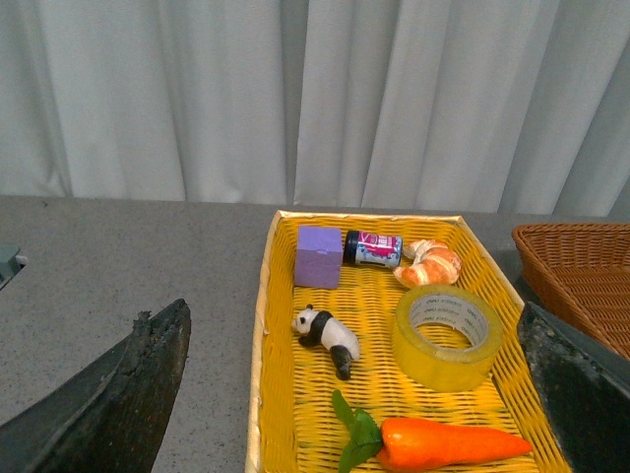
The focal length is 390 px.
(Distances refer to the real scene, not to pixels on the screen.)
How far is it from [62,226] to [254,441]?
1.753ft

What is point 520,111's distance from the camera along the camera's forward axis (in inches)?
25.70

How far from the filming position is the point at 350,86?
0.617 meters

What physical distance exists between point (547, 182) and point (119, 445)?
2.727 feet

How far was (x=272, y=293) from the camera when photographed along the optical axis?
0.433 metres

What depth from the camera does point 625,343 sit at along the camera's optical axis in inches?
18.28

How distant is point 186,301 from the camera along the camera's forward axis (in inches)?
19.63

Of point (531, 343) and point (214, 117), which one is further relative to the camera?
point (214, 117)

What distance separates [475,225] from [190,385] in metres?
0.554

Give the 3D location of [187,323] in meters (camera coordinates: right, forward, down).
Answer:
(-0.031, 0.097, 0.020)

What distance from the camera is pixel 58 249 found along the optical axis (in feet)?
1.882

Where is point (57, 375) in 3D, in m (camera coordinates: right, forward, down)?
(-0.261, 0.395, 0.136)

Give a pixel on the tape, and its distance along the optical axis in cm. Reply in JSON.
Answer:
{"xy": [447, 363], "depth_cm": 37.6}

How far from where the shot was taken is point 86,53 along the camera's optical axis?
1.884ft

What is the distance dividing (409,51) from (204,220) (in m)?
0.416

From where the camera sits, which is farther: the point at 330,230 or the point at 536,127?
the point at 536,127

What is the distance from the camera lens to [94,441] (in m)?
0.063

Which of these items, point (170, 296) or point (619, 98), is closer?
point (170, 296)
